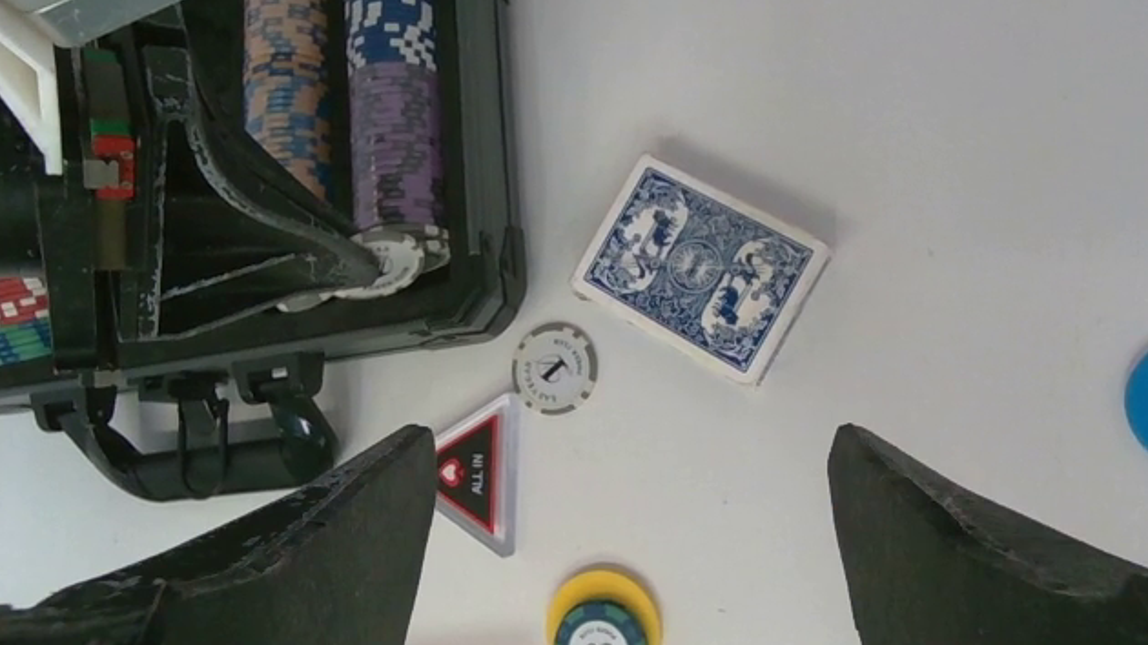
Q1. how far is the white round chip at column 556, row 354 from the blue card deck at column 700, row 268 in real life
(a) 8 cm
(b) 3 cm
(c) 5 cm
(d) 2 cm
A1. a

Q2. Quick check: width of the blue card deck at column 700, row 268?
(a) 9 cm
(b) 4 cm
A2. a

